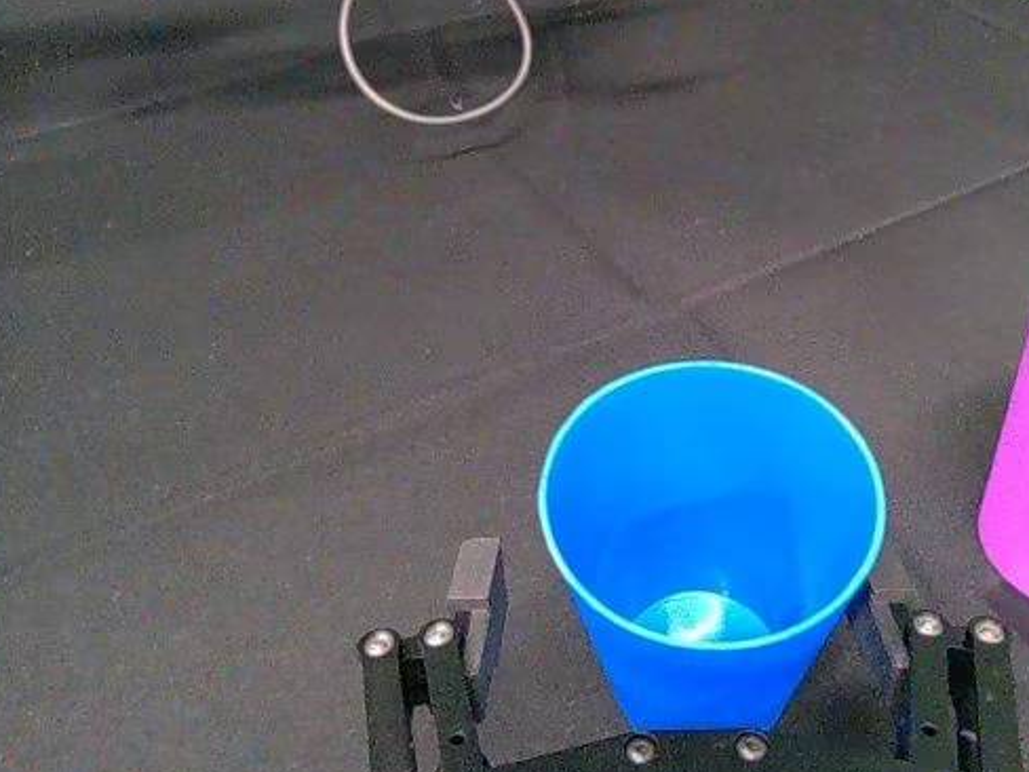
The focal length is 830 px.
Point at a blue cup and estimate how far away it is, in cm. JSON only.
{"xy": [713, 498], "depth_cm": 20.4}
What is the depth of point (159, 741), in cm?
20.1
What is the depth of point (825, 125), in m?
0.406
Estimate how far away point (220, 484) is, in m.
0.256
